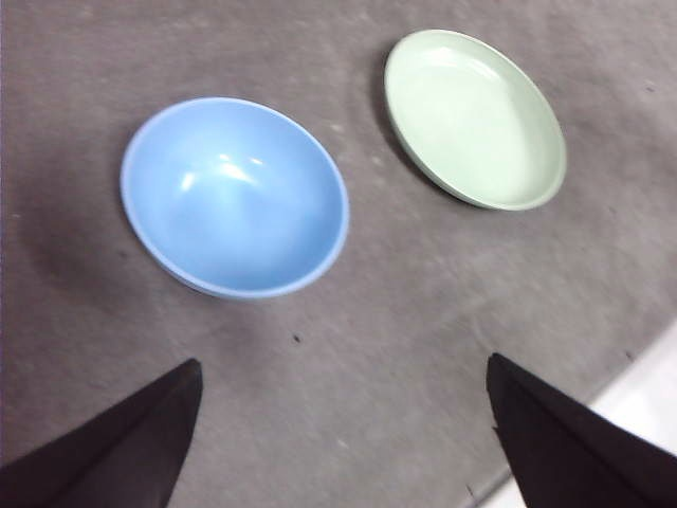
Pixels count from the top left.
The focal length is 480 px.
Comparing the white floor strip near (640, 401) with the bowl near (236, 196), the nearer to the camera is the bowl.
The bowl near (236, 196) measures 14cm across.
